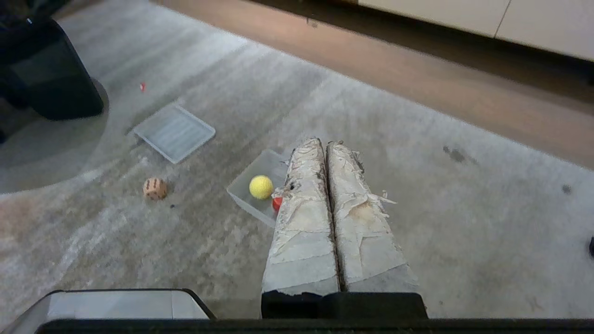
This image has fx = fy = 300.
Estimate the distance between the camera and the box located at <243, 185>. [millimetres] 915
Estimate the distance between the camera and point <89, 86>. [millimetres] 1092
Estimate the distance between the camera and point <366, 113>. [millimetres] 1075
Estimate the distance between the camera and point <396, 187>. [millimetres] 867
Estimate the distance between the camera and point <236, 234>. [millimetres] 818
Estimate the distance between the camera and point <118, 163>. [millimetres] 1018
